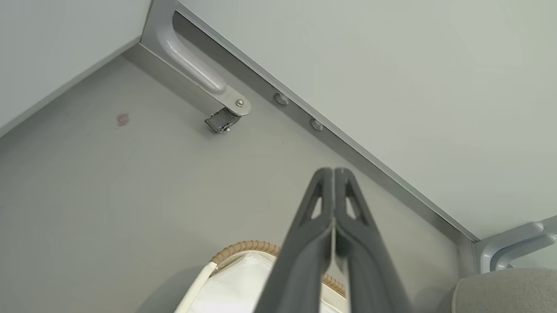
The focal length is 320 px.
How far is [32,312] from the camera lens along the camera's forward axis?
0.386 meters

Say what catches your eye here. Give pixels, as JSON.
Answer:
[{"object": "basket", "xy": [192, 302]}]

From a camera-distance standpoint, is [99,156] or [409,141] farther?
[409,141]

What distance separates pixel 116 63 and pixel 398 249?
69.6 centimetres

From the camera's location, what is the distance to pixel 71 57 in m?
0.418

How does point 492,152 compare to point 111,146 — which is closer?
point 111,146

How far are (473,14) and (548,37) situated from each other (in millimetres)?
126

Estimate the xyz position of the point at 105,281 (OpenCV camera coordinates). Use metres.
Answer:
(-0.218, 0.160, 0.435)

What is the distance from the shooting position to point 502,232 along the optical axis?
76.0 cm

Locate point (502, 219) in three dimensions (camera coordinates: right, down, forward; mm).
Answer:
(562, 157, 729)

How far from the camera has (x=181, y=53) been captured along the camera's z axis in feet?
1.820

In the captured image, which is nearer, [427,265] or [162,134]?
[162,134]

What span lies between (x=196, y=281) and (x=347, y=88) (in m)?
0.460

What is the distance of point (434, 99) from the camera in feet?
1.915

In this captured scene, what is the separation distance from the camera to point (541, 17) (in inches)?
16.94

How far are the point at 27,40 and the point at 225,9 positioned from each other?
35.3 centimetres

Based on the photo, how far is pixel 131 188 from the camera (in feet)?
1.666

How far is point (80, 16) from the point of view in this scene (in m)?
0.377
